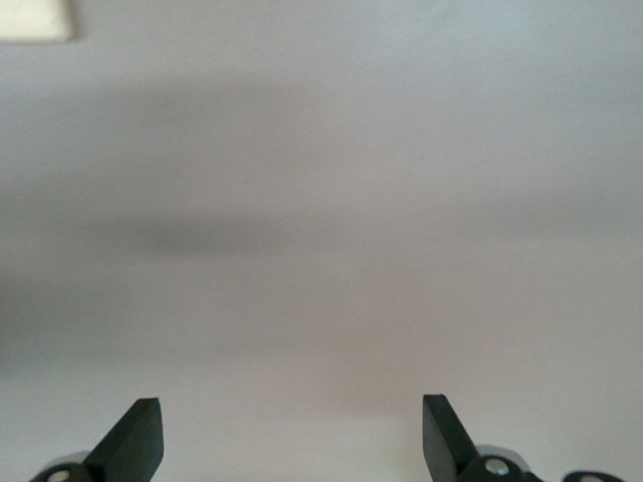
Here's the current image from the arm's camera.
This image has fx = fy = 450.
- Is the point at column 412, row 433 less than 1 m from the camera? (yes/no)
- Yes.
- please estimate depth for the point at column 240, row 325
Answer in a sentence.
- The point at column 240, row 325 sits about 0.434 m away.
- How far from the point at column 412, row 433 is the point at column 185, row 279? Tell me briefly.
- Just about 0.302 m.
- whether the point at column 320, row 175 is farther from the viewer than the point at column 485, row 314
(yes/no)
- No.
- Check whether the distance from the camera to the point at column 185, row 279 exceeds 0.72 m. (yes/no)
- No.
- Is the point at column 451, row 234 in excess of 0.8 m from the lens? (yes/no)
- No.
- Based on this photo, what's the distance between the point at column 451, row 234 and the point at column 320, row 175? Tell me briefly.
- About 0.130 m.
